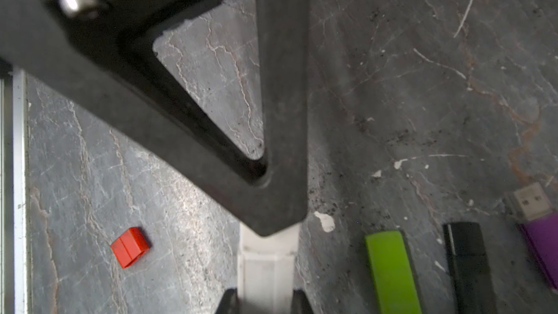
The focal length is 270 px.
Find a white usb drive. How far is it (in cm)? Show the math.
Location: (265, 274)
Endpoints: (237, 290), (293, 295)
Size in the image = √((293 − 237)² + (295 − 290)²) = 56 px
Real size ≈ 1.8 cm
Depth = focal length × real size ÷ size in the image = 270 × 1.8 ÷ 56 = 8.7 cm
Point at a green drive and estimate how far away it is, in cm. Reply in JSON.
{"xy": [397, 296], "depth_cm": 13.7}
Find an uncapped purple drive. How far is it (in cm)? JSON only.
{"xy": [554, 251], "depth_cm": 13.2}
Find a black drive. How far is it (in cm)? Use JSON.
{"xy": [471, 282], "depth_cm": 13.5}
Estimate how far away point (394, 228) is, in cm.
15.1
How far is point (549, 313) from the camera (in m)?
0.135
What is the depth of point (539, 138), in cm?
14.8
